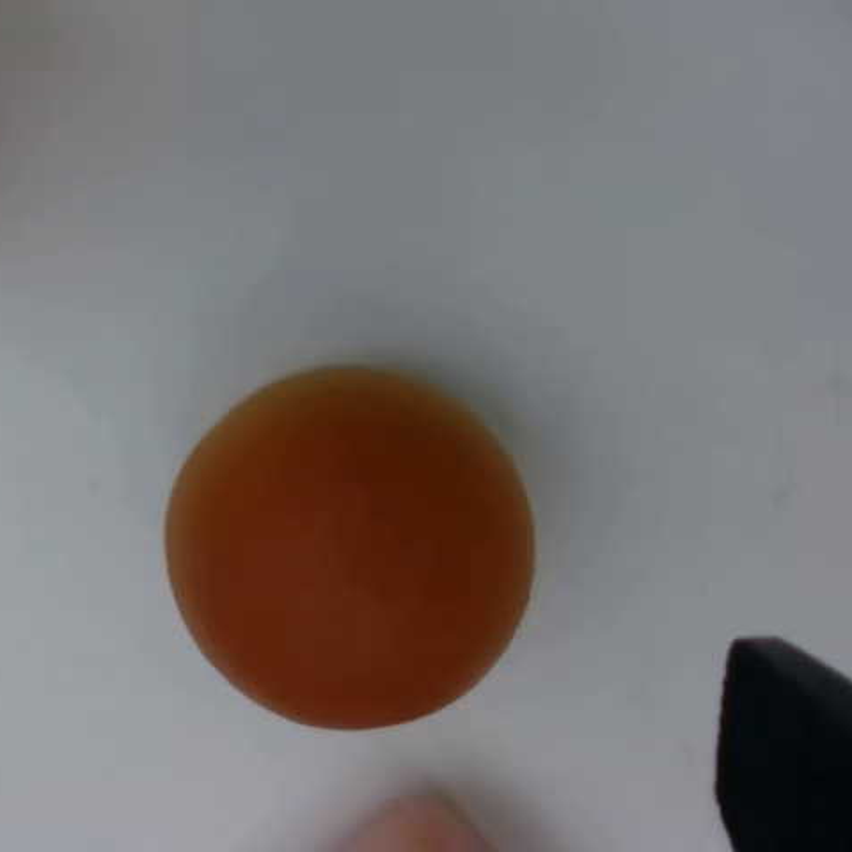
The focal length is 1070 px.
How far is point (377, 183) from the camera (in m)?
0.21
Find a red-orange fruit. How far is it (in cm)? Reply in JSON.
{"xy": [350, 533], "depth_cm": 18.8}
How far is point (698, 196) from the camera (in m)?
0.21
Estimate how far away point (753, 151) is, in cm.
21.3
